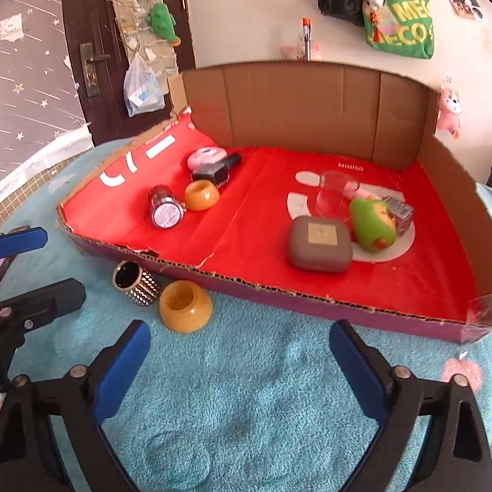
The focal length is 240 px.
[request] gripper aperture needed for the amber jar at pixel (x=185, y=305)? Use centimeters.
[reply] It measures about 3.6 cm.
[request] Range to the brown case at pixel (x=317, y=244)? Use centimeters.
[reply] Estimated at 16.4 cm.
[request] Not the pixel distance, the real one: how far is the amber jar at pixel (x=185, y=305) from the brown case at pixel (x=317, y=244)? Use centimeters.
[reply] About 10.2 cm apart.
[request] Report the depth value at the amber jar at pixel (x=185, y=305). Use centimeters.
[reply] Somewhere near 15.5 cm.
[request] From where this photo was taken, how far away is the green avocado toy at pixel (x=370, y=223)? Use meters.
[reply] It's roughly 0.159 m from the lens.
